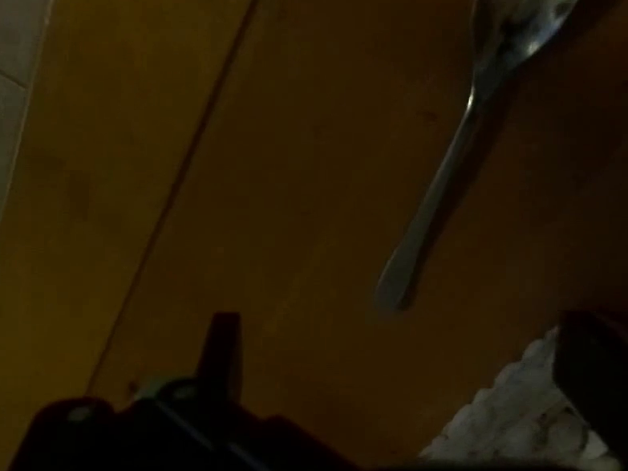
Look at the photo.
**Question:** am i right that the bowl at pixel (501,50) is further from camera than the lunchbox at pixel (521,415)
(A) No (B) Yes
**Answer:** (A)

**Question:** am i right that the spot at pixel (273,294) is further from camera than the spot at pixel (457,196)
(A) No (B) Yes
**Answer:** (B)

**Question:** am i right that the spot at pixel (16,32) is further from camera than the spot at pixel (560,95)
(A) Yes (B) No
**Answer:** (A)

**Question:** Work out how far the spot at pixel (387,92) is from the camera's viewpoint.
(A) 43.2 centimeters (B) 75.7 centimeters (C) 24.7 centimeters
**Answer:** (C)

